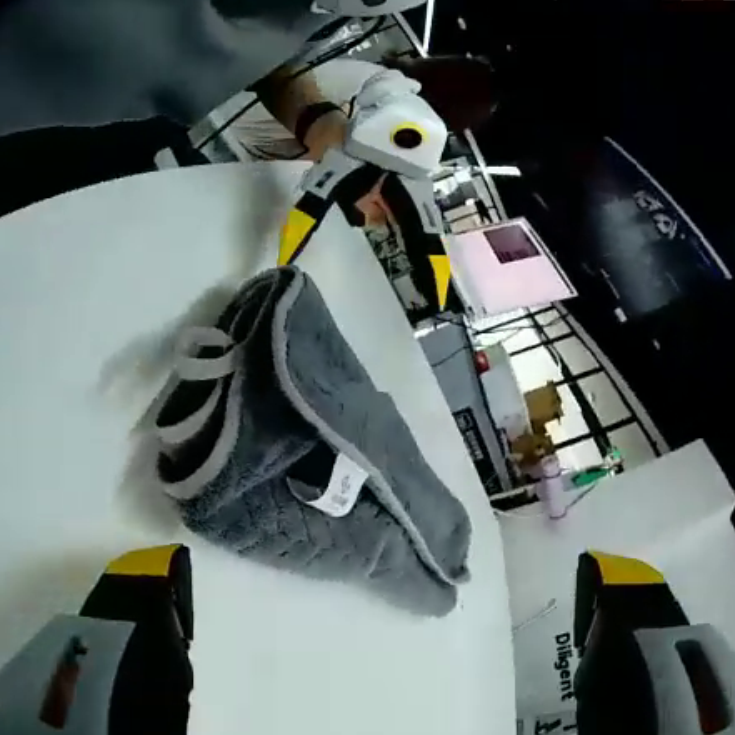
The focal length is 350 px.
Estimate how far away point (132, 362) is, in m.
0.127
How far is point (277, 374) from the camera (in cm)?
13.5
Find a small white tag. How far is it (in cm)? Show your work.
Pixel: (337, 500)
Edges: (326, 512), (355, 463)
Apparent span = √((355 − 326)² + (512 − 463)²) = 57 px
True span ≈ 2.9 cm
Distance from the camera = focal length × true span ÷ apparent span = 350 × 2.9 ÷ 57 = 17.8 cm
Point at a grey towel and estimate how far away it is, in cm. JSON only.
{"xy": [270, 392], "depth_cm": 14.8}
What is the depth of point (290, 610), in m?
0.165
